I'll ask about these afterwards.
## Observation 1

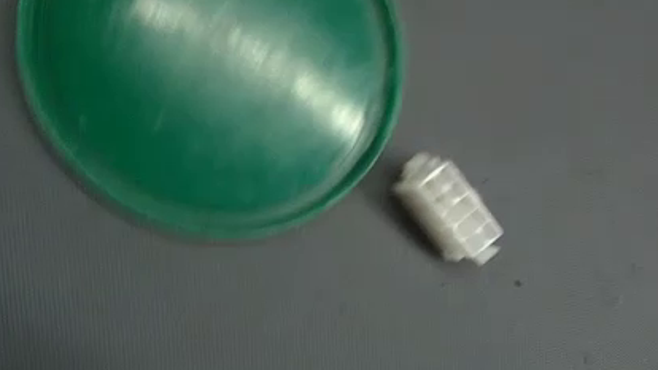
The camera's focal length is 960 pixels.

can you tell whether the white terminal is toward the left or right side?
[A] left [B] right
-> [B] right
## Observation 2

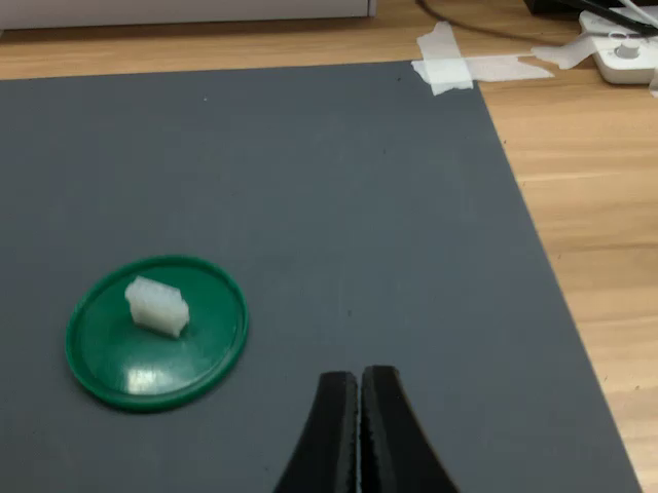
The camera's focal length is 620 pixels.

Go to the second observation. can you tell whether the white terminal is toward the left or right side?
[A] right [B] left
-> [B] left
